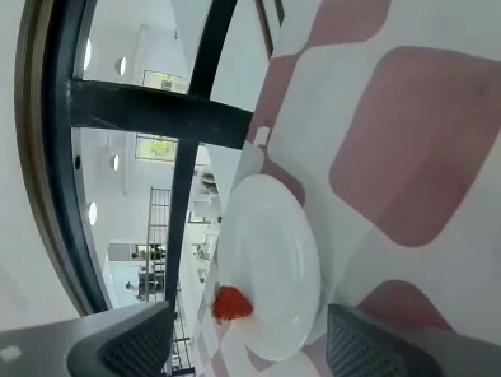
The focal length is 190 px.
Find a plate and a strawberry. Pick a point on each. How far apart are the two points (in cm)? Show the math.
Plate: at (276, 251), depth: about 15.7 cm
Strawberry: at (233, 303), depth: about 15.1 cm
Offset in the image plane: about 5.6 cm
Depth offset = 15.7 - 15.1 = 0.6 cm
Straight-line distance = sqrt(offset in the image plane^2 + depth offset^2) = sqrt(5.6^2 + 0.6^2) = 5.6 cm
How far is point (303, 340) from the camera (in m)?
0.122
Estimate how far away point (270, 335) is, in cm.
15.5
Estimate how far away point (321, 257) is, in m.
0.116
